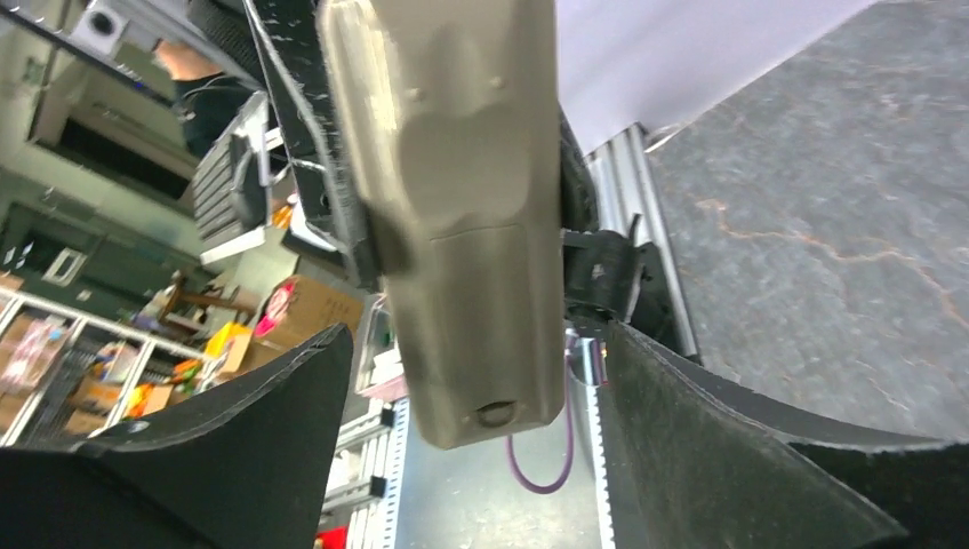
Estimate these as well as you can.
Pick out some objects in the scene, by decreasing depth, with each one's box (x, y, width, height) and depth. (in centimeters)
wooden chair: [157, 271, 99, 65], 451.7 cm
cardboard box: [69, 375, 53, 37], 283.3 cm
cardboard box: [0, 313, 66, 79], 272.9 cm
metal shelf: [0, 288, 211, 158], 268.3 cm

